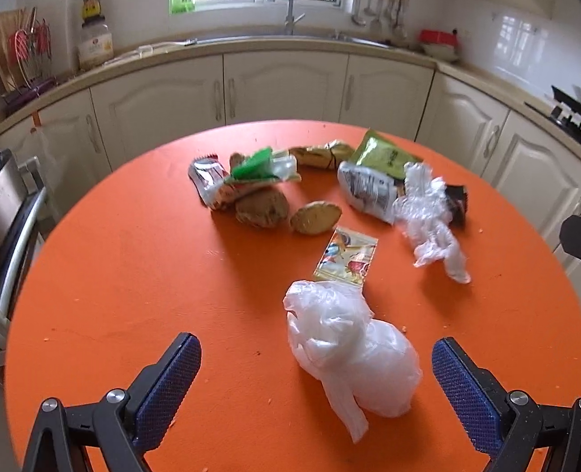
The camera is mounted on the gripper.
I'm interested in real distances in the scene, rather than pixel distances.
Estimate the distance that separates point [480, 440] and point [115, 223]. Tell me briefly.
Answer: roughly 392 mm
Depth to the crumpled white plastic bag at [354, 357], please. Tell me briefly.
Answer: The depth is 151 mm.
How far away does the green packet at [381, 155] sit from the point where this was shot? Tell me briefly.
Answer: Roughly 377 mm from the viewpoint.
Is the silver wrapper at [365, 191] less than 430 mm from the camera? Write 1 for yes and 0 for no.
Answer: 1
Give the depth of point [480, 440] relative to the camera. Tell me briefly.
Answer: About 56 mm from the camera.
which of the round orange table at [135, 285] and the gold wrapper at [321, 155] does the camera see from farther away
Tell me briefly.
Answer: The gold wrapper is further away.
